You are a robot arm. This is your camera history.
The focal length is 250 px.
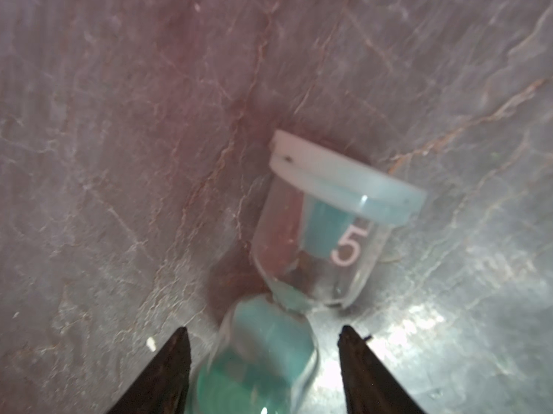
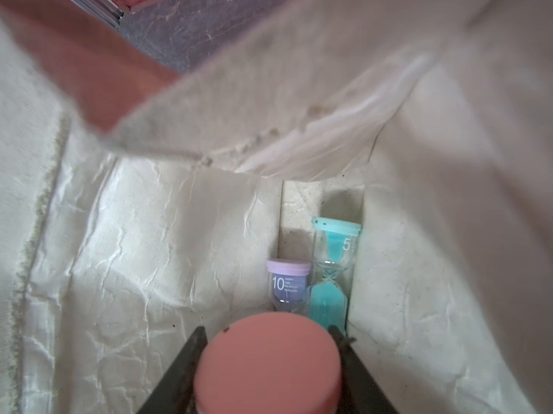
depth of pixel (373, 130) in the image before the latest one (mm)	91
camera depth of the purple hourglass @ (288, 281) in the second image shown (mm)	234
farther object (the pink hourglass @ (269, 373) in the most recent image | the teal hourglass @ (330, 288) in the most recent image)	teal hourglass
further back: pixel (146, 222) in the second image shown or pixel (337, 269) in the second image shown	pixel (337, 269) in the second image shown
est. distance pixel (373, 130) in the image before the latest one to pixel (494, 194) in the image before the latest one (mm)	44
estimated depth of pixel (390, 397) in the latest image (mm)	189
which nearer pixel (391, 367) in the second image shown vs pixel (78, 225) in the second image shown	pixel (78, 225) in the second image shown
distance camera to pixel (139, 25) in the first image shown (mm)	100
